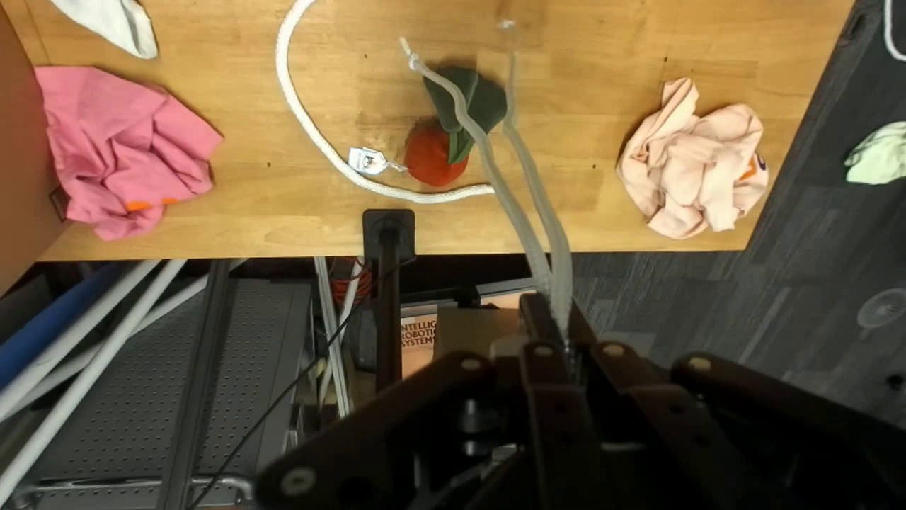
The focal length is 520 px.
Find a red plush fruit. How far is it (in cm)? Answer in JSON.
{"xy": [429, 140], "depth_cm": 64.5}
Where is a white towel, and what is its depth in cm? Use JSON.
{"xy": [133, 36], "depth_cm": 56.5}
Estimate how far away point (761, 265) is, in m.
2.05
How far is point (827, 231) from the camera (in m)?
1.99
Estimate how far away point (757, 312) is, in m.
2.19
